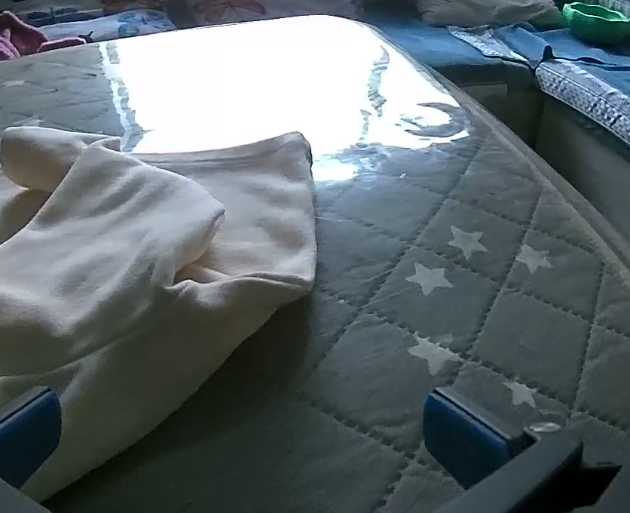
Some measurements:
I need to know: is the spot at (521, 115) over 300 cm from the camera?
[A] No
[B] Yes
[A] No
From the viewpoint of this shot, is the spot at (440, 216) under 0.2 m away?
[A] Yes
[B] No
[B] No
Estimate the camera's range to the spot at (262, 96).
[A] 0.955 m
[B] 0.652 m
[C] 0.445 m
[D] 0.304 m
[C] 0.445 m
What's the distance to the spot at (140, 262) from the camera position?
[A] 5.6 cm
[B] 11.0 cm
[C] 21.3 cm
[C] 21.3 cm
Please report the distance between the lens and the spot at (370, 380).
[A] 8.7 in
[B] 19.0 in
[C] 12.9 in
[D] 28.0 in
[A] 8.7 in
